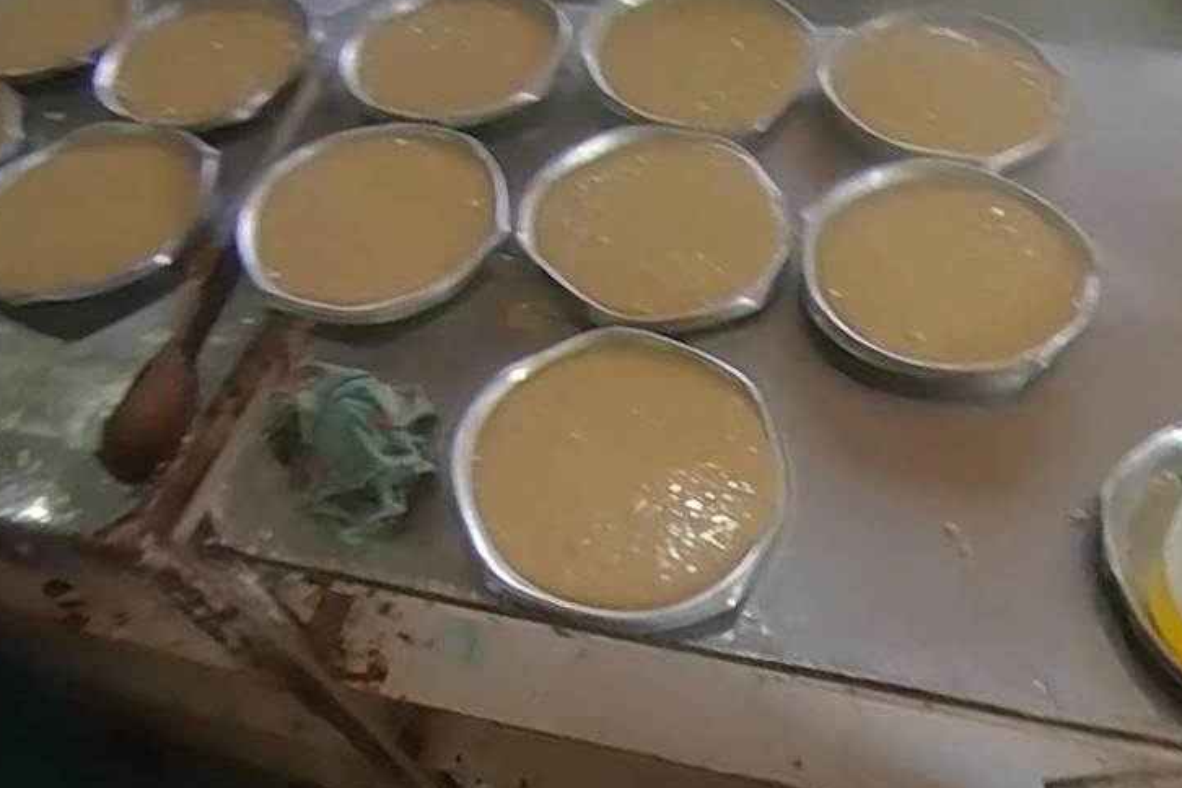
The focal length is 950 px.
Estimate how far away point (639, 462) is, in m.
0.56
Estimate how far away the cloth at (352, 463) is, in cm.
60.4
